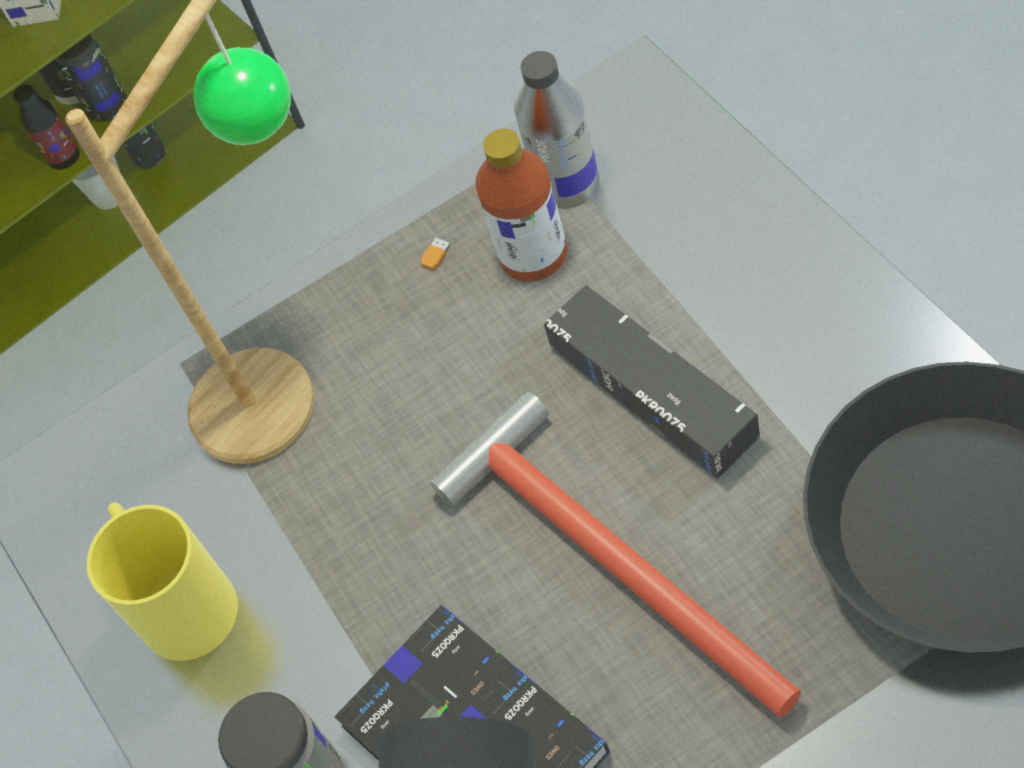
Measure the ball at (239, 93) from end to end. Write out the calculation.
Actual size: about 6.9 cm
Edges: (207, 61), (276, 130)
Apparent size = sqrt((276 - 207)^2 + (130 - 61)^2) = 98 px
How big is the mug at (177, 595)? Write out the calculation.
Actual size: about 13.4 cm
Edges: (108, 521), (220, 642)
Apparent size = sqrt((220 - 108)^2 + (642 - 521)^2) = 165 px
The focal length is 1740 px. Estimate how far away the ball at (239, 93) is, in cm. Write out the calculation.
Distance = focal length * actual size / apparent size = 1740 * 6.9 / 98 = 122.5 cm
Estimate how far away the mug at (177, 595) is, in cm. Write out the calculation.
Distance = focal length * actual size / apparent size = 1740 * 13.4 / 165 = 141.3 cm
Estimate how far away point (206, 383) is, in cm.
149.6
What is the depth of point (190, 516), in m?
1.447
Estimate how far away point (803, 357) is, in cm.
142.1
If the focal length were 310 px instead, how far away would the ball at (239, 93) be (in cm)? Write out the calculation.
Distance = focal length * actual size / apparent size = 310 * 6.9 / 98 = 21.8 cm
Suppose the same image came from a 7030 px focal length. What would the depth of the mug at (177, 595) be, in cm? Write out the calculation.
Distance = focal length * actual size / apparent size = 7030 * 13.4 / 165 = 570.9 cm
